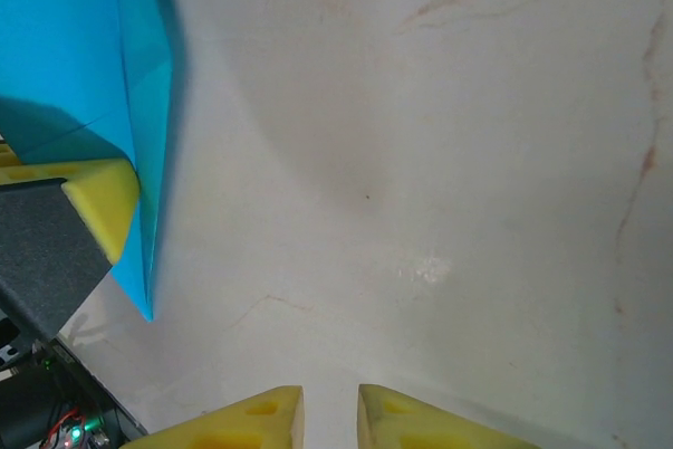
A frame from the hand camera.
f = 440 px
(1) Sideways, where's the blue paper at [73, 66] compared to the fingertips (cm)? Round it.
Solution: Roughly 8 centimetres left.
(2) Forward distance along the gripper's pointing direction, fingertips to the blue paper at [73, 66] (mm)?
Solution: Estimated 78 millimetres.
